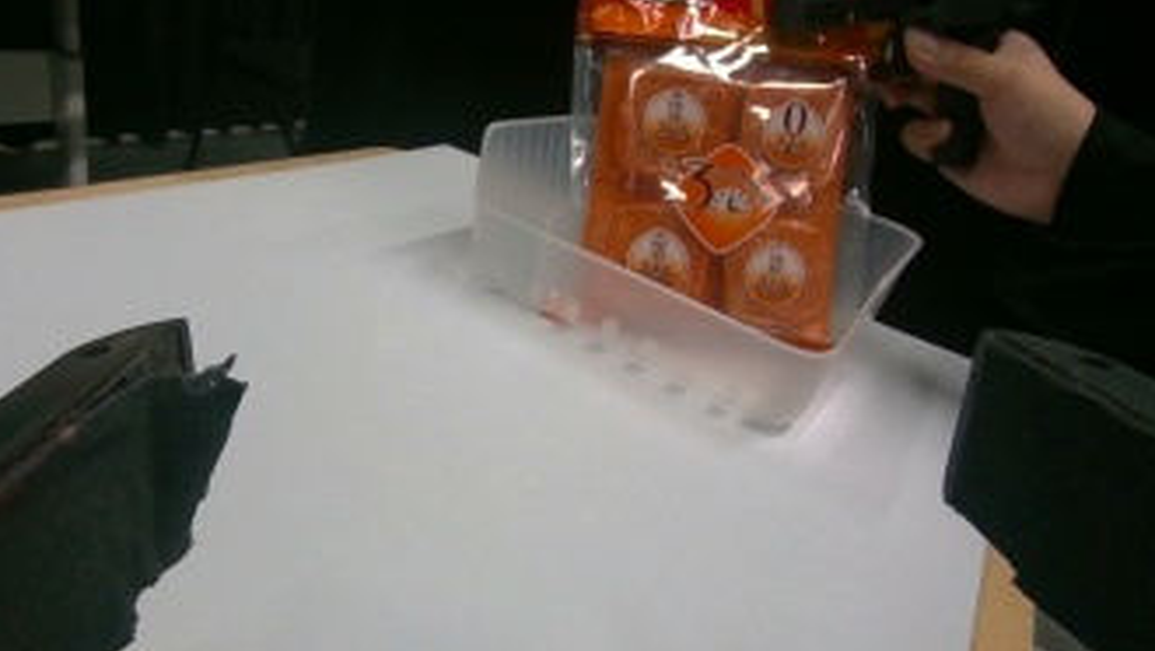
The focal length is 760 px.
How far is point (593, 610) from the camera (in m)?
0.26
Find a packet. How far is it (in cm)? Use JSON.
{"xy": [722, 106], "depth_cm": 43.1}
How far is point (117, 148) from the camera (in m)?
2.32
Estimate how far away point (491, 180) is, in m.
0.46
